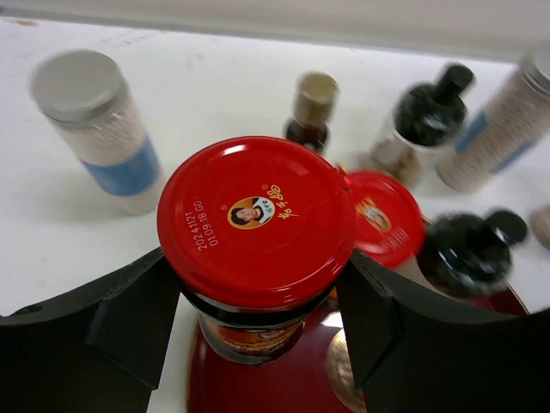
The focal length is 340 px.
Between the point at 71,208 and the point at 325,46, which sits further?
the point at 325,46

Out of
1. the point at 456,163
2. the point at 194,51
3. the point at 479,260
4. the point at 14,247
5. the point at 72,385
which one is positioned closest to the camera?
the point at 72,385

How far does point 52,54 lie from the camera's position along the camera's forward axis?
0.43 m

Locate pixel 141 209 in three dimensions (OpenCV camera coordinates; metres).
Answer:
(-0.126, -0.002, 0.331)

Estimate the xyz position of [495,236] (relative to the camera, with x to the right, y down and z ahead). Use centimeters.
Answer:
(13.0, 1.4, 18.9)

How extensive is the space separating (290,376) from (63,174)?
0.31 m

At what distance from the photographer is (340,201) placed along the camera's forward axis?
0.11 m

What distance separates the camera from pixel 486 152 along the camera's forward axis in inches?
12.53

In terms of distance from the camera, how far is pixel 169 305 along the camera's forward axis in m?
0.13

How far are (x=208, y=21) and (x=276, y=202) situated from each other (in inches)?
19.05

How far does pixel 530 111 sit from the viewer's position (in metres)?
0.27

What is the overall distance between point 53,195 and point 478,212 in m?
0.46

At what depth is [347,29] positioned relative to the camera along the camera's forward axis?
49.4 cm

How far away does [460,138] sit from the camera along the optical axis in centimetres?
34.4

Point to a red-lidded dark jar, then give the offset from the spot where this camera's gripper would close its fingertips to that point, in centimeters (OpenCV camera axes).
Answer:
(256, 222), offset (0.1, -1.3, -4.5)

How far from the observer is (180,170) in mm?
114

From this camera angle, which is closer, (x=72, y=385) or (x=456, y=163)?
(x=72, y=385)

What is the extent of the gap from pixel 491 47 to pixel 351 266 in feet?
1.84
